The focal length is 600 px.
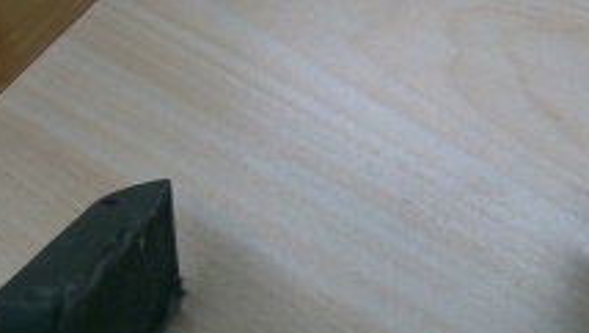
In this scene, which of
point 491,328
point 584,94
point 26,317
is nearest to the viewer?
point 26,317

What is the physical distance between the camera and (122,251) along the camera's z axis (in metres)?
0.073

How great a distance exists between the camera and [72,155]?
4.77 inches

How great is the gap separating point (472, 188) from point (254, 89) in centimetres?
4.9

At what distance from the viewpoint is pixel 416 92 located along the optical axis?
122mm

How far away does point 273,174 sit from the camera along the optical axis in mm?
115

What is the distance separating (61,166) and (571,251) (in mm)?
97

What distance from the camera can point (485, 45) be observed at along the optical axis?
0.126 metres

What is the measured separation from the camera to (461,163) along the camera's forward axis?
0.113 metres

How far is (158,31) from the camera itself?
0.443ft

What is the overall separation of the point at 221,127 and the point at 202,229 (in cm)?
2.2

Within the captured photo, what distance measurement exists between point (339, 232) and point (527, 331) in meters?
0.036

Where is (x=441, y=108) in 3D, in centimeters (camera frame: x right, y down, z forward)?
(3.0, -1.2, 11.9)

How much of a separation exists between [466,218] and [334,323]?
0.031 meters

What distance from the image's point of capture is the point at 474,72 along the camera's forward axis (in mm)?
123

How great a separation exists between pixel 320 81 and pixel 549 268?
0.058 m

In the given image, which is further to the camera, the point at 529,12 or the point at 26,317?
the point at 529,12

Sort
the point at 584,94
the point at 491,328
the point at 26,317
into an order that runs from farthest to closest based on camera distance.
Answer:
the point at 584,94, the point at 491,328, the point at 26,317

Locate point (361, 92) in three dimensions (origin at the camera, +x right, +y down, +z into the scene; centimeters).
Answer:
(1.4, -1.5, 12.3)

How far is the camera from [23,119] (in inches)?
4.97

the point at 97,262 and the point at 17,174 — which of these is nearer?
the point at 97,262

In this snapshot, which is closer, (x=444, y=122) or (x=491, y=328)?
(x=491, y=328)

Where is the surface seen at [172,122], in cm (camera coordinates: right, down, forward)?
(-2.4, -0.9, 12.3)
